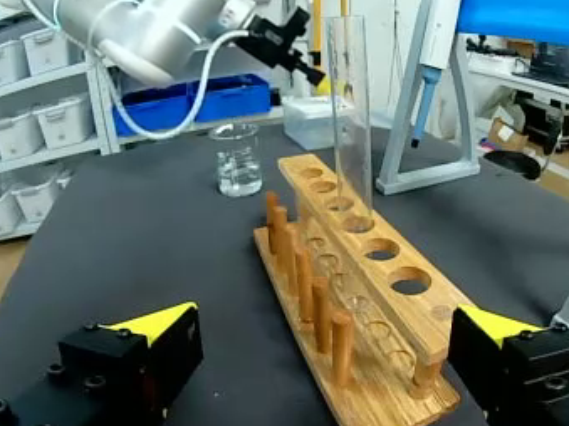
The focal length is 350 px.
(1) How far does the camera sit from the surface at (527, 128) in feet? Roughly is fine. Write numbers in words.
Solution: Nine feet.
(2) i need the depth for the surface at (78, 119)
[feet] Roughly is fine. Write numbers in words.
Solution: Five feet.
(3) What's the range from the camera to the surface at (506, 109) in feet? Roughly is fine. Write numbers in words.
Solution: Eight feet.
